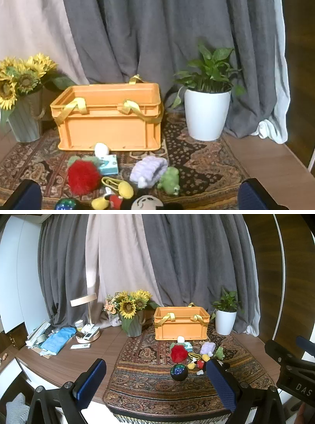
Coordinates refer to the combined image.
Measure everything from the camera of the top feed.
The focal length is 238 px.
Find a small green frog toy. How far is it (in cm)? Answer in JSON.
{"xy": [169, 180], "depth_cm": 47.0}
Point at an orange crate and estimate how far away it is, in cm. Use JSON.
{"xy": [109, 119], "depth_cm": 61.3}
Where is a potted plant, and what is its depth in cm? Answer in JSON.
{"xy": [208, 108], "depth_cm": 62.9}
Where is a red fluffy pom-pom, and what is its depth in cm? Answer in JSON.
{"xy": [83, 175], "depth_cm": 47.5}
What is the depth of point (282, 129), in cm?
62.4
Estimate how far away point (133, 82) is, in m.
0.750
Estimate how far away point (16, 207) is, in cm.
8.0
